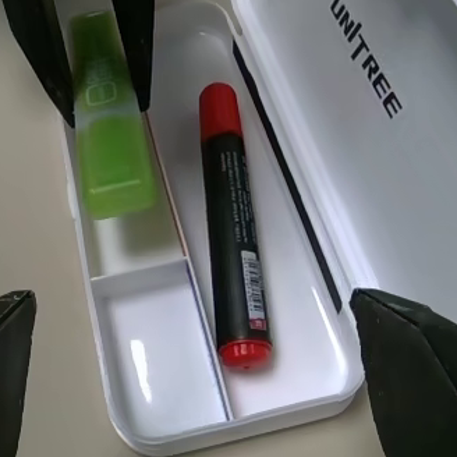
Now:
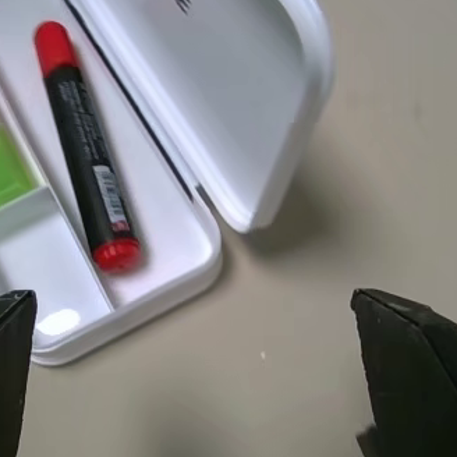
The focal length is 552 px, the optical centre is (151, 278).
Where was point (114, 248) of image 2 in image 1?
[246, 347]
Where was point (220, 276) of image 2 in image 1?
[352, 404]
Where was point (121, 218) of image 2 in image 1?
[260, 315]
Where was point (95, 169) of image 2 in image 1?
[242, 254]
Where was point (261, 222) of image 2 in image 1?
hidden
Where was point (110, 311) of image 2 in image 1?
[226, 415]
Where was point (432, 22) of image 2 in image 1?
out of view
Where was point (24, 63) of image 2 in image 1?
[185, 120]
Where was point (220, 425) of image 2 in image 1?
out of view
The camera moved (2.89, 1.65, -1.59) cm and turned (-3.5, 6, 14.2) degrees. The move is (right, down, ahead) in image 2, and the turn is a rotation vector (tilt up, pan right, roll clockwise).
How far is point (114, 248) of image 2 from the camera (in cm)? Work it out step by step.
Same point in image 1: (246, 347)
Lens distortion: small
Corrected for the turn = (246, 347) rotated by (3.5, -6, -14.2) degrees = (197, 295)
Parallax in x = 197 - 114 = 83 px
Pixels from centre = 197 - 151 = 46 px
Depth = (focal length · move right - pixels from centre · move ahead) / parallax = (552 · 2.89 - 46 · (-1.59)) / 83 = (1595.28 - (-73.14)) / 83 = 1668.42 / 83 = 20.1 cm
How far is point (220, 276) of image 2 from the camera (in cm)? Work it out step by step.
Same point in image 1: (352, 404)
Lens distortion: small
Corrected for the turn = (352, 404) rotated by (3.5, -6, -14.2) degrees = (307, 322)
Parallax in x = 307 - 220 = 87 px
Pixels from centre = 307 - 151 = 156 px
Depth = (focal length · move right - pixels from centre · move ahead) / parallax = (552 · 2.89 - 156 · (-1.59)) / 87 = (1595.28 - (-248.04)) / 87 = 1843.32 / 87 = 21.2 cm
